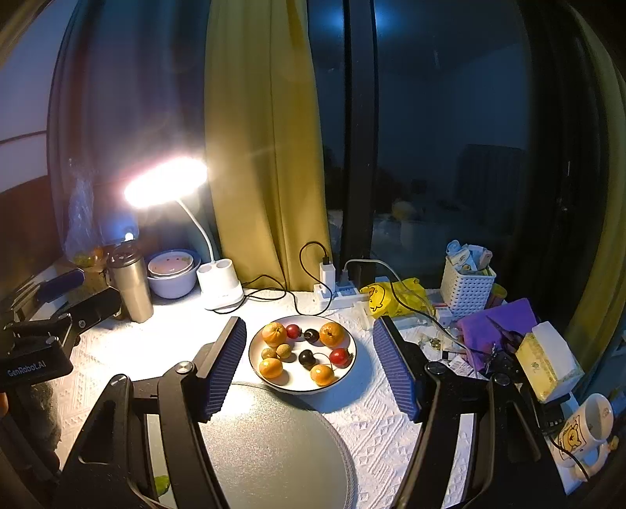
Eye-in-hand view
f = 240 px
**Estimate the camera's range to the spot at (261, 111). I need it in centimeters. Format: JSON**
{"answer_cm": 39.2}

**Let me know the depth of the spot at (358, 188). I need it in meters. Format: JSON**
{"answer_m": 0.531}

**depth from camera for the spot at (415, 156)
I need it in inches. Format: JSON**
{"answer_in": 20.0}

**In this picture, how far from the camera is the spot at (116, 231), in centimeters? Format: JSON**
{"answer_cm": 48.2}

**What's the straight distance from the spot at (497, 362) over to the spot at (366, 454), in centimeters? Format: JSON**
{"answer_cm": 26.0}

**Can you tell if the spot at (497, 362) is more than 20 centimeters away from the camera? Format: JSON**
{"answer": true}

